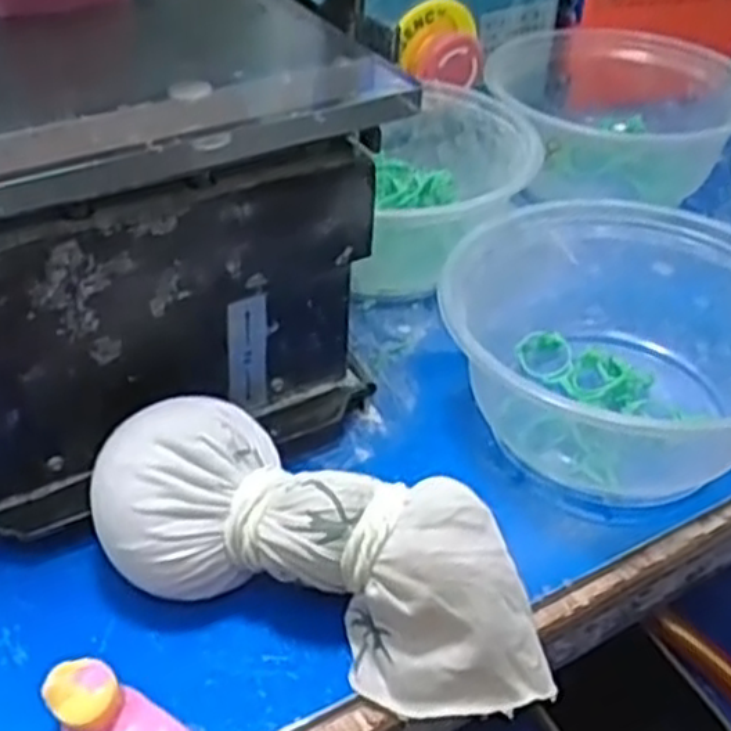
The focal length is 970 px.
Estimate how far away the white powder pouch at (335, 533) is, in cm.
29.9
